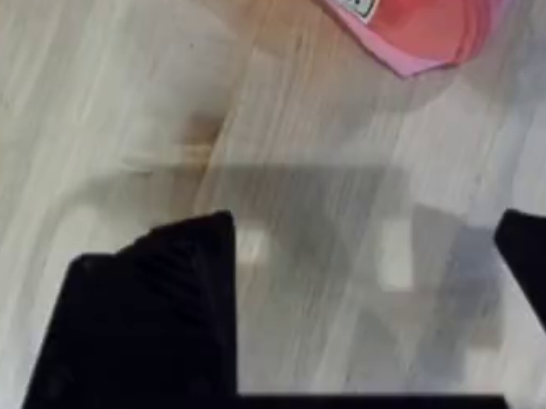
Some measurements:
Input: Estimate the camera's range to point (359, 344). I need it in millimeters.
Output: 318 mm
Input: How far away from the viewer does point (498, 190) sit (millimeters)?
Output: 324 mm
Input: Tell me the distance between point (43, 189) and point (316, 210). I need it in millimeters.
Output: 149 mm
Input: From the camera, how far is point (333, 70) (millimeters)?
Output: 323 mm
